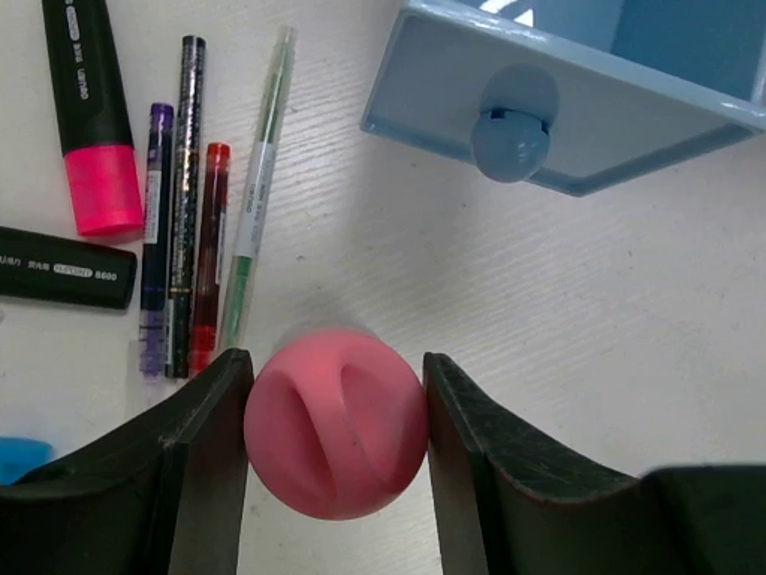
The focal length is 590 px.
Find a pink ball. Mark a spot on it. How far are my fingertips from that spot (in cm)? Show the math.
Where the fingertips would meet: at (343, 364), depth ≈ 14.9 cm
Pink ball: at (335, 424), depth ≈ 11.9 cm
Ahead = object depth - fingertip depth = 11.9 - 14.9 = -3.0 cm
Right of the fingertips ≈ 0.0 cm
Down from the fingertips ≈ 0.9 cm
Total distance = sqrt(ahead^2 + right^2 + down^2) = sqrt((-3.0)^2 + 0.0^2 + 0.9^2) = 3.1 cm
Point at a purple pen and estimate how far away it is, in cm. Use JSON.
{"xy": [156, 232], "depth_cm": 23.7}
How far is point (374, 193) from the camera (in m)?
0.26
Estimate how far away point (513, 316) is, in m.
0.26
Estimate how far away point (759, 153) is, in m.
0.28
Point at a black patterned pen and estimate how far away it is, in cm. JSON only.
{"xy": [190, 143], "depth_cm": 24.1}
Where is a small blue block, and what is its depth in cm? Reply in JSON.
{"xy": [11, 457], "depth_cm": 22.3}
